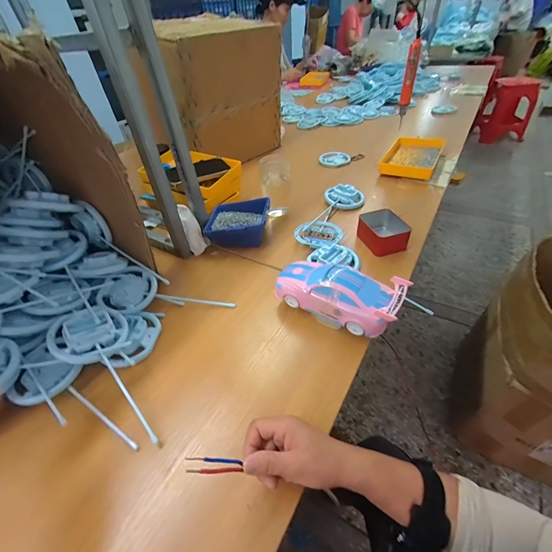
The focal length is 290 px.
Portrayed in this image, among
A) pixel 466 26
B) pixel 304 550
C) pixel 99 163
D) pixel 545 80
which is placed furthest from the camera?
pixel 466 26

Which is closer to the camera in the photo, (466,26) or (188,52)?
(188,52)

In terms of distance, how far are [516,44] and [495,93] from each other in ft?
0.789

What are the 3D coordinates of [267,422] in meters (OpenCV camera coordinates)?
(-0.009, 0.163, 0.322)

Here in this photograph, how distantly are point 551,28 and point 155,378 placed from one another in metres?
1.817

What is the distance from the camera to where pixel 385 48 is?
142.3cm

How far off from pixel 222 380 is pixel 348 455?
21.4 cm

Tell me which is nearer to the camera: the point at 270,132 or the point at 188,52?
the point at 188,52

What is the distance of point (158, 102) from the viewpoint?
48.5 cm

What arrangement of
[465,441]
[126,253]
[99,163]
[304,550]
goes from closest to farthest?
[99,163]
[126,253]
[304,550]
[465,441]

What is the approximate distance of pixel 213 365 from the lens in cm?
46.5

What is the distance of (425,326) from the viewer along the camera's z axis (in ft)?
4.264

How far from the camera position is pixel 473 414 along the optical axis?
36.24 inches

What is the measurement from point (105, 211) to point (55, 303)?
0.195 m

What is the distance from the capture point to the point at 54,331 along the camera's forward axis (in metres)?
0.438

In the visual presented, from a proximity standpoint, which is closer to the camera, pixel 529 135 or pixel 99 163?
pixel 99 163

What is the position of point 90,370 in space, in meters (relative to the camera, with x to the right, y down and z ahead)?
(-0.295, 0.150, 0.460)

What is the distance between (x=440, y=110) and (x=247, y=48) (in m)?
0.706

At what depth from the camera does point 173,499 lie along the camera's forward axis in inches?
13.21

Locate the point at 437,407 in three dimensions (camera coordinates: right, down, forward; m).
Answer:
(0.601, 0.491, 1.077)

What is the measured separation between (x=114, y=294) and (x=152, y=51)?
15.73 inches

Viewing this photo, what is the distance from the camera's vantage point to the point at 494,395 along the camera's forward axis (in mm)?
817

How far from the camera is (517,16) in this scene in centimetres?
131.2
